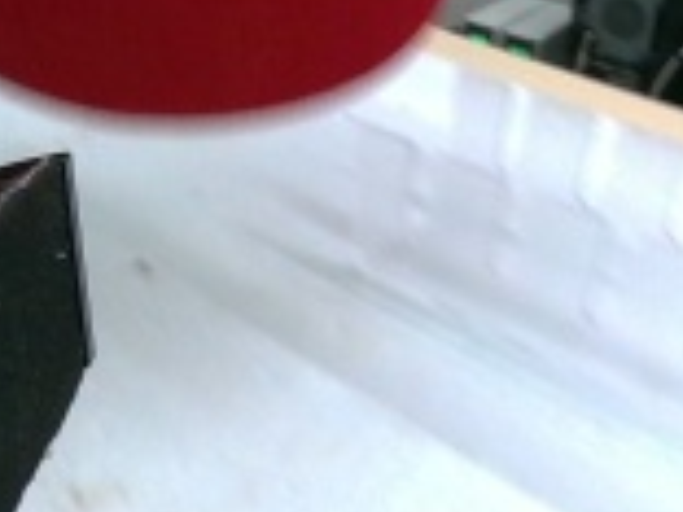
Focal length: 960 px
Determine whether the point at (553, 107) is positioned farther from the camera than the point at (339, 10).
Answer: Yes.
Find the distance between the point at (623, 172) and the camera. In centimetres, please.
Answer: 36.5 cm.
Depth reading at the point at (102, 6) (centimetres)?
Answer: 21.1 cm.
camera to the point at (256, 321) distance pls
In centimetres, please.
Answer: 36.2 cm.
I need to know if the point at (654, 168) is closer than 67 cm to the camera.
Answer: Yes.
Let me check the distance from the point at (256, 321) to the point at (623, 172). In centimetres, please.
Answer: 15.2 cm.
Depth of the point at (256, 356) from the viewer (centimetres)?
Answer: 34.8 cm.
